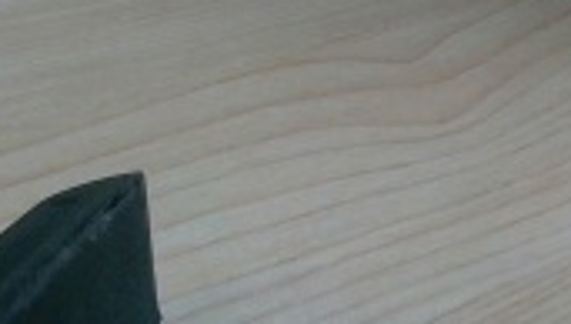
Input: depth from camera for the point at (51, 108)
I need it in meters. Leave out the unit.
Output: 0.197
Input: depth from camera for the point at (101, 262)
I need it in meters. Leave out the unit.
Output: 0.085
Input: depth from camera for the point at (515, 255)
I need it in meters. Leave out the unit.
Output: 0.151
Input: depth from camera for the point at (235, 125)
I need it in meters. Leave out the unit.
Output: 0.187
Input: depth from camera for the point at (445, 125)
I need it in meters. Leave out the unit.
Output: 0.182
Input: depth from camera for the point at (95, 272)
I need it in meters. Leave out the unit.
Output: 0.084
